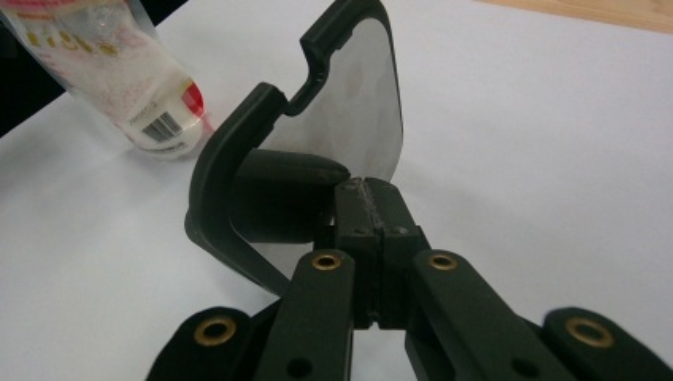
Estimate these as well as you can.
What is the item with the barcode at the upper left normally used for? Packaging and holding a product
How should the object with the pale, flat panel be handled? Grip it firmly and avoid scratching the panel
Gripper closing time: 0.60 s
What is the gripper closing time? 0.60 s
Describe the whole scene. A dark robot gripper reaches in from the bottom and holds a dark-framed object with a pale, flat panel. Behind it is a white surface with a partly see-through package printed with a barcode at the upper left. A strip of light wood shows at the top right.
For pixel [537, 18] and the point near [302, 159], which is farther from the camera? pixel [537, 18]
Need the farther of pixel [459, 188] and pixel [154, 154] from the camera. pixel [154, 154]
